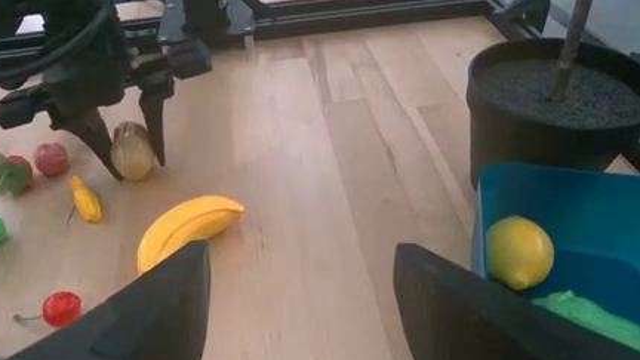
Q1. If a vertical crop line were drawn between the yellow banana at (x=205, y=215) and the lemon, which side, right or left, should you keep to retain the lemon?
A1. right

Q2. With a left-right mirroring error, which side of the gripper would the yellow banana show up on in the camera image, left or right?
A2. right

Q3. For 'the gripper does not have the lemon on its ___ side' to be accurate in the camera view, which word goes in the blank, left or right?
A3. left

